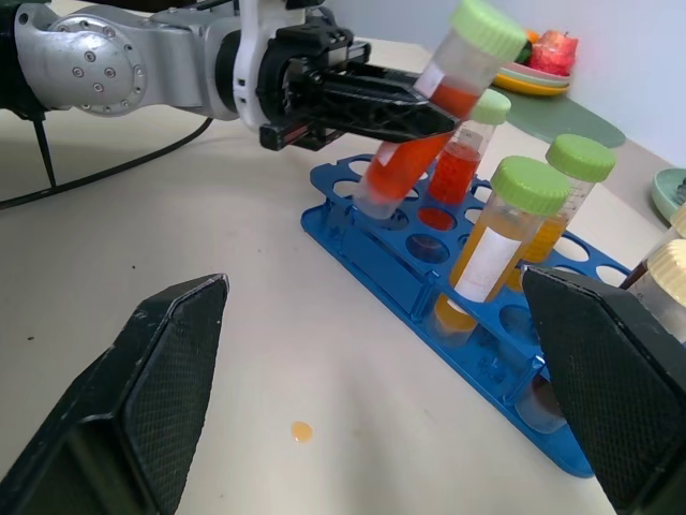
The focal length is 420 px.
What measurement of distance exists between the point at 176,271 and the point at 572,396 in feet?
0.760

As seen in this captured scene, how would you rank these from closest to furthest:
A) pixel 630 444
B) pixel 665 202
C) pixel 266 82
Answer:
pixel 630 444
pixel 266 82
pixel 665 202

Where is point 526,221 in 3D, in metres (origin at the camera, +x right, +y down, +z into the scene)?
(0.085, -0.015, 0.191)

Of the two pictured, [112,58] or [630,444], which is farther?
[112,58]

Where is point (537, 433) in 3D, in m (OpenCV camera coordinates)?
(0.105, 0.094, 0.220)

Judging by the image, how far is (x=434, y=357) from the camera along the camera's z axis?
9.92 inches

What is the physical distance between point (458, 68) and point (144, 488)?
0.628 ft

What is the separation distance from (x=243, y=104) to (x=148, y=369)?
0.191m

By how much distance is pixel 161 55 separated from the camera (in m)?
0.237

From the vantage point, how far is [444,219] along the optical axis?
0.285 meters

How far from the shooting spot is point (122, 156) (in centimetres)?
34.0

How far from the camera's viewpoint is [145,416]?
0.199 feet

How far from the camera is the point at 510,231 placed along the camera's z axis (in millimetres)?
196

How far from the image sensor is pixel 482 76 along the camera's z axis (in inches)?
7.47

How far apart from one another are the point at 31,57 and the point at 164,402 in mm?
249

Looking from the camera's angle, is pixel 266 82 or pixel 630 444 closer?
pixel 630 444

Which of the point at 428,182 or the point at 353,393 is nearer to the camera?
the point at 353,393

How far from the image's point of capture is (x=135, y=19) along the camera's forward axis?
238 mm

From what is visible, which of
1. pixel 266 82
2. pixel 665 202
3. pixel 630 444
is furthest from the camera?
pixel 665 202

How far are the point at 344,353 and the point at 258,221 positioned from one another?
125 mm

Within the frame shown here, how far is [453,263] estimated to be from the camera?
24.8 centimetres

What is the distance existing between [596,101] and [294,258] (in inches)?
25.12

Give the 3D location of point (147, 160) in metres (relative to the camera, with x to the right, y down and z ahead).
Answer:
(-0.154, -0.077, 0.340)
